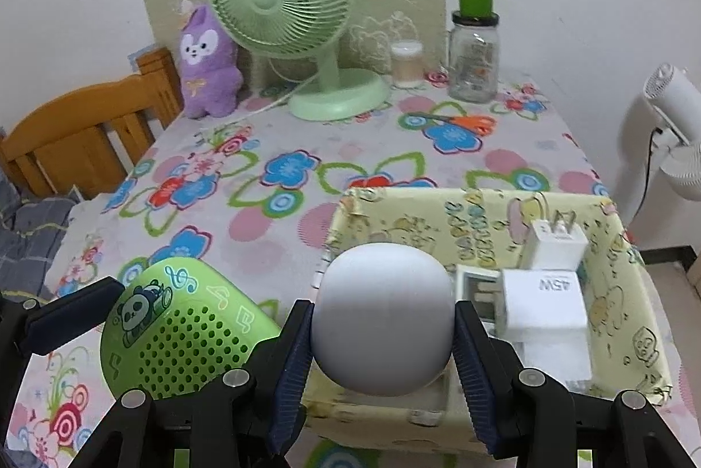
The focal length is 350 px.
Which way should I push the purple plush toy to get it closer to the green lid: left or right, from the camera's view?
right
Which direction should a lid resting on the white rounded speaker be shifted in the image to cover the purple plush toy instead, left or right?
left
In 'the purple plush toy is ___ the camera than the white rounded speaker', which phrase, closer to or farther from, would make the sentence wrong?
closer to
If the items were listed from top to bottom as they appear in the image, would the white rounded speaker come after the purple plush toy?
yes
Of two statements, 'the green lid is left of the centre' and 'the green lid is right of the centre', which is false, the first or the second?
the first
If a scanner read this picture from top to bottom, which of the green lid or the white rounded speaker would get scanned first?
the green lid
